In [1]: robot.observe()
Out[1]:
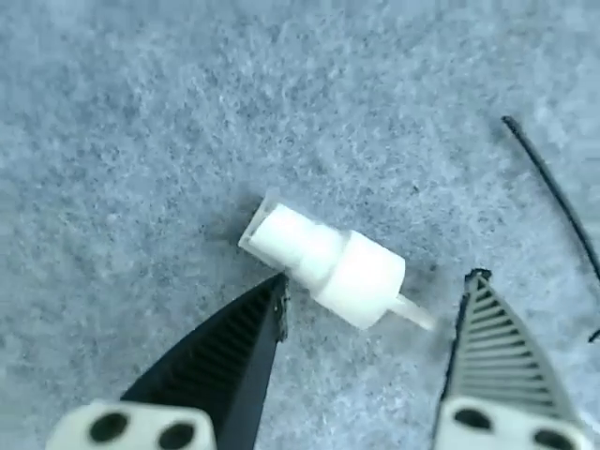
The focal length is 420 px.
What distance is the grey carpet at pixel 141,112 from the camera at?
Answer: 111 mm
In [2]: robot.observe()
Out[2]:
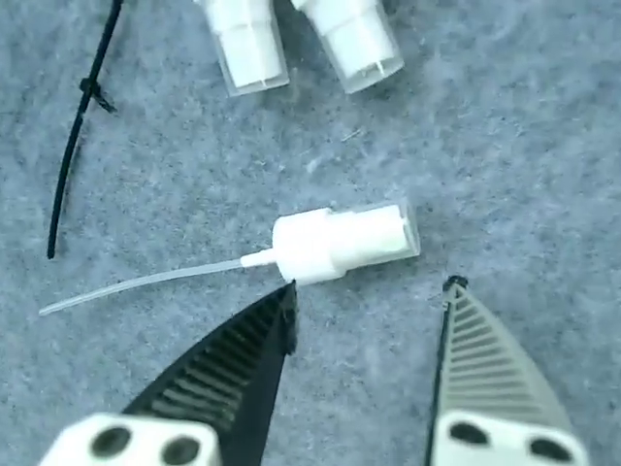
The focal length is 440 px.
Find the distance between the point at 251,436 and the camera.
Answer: 95 mm
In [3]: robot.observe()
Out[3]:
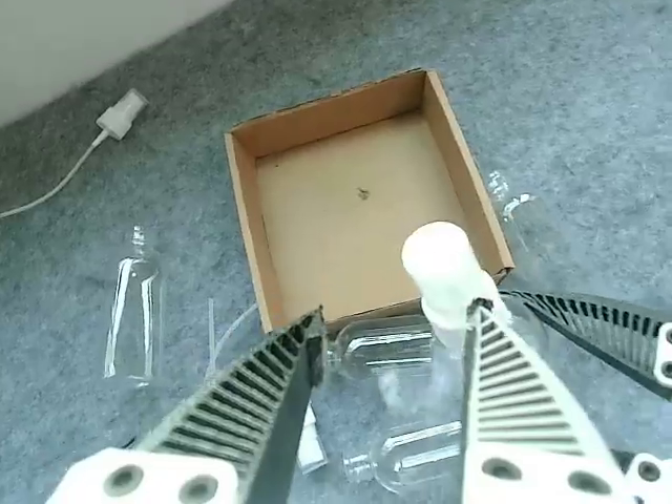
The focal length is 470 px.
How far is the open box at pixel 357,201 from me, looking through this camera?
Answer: 348 mm
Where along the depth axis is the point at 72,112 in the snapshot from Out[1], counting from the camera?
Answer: 111 mm
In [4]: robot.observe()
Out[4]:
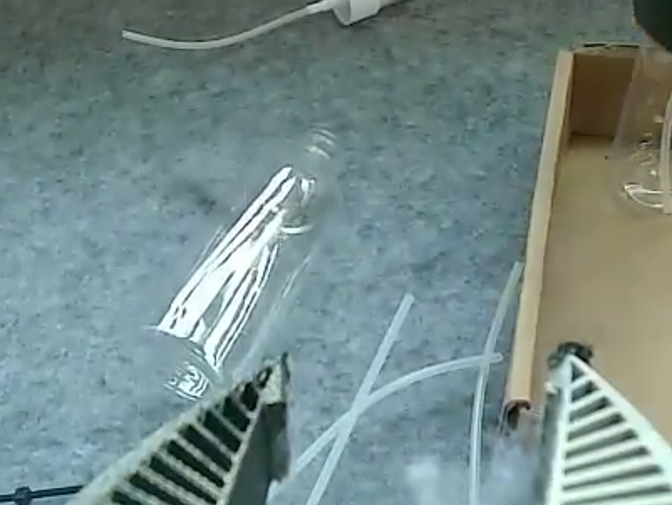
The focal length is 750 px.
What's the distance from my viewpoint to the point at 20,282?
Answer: 289 mm
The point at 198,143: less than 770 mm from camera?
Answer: yes
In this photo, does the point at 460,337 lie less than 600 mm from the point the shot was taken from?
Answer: yes
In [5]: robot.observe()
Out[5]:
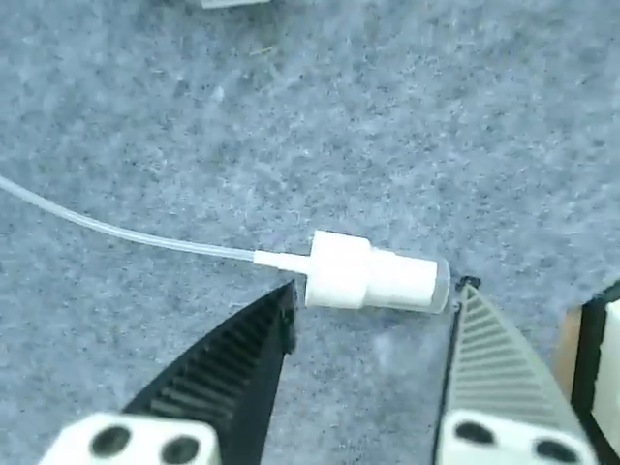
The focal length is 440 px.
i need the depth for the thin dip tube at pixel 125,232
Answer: 148 mm
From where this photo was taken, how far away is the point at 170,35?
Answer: 120 mm
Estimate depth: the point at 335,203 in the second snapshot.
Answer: 144 mm
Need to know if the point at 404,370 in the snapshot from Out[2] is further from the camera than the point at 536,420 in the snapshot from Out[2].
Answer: yes
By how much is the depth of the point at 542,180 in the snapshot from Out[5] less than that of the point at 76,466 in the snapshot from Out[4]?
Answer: 116 mm
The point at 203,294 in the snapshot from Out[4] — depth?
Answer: 232 mm
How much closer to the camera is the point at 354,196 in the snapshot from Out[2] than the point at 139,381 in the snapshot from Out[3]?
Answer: 185 mm
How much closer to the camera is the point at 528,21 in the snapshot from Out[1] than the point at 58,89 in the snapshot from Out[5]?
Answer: 25 mm
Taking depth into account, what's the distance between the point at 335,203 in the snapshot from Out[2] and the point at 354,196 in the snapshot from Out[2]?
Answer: 7 mm
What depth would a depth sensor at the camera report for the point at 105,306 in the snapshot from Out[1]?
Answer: 126 mm
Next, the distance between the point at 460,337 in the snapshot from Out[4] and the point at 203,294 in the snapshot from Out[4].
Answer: 89 mm
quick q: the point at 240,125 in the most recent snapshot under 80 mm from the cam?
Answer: no
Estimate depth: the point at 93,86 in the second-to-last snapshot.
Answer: 360 mm
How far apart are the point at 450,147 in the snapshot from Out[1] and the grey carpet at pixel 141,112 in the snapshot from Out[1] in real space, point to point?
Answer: 83 mm
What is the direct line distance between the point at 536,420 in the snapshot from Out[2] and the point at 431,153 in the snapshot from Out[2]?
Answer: 78 mm
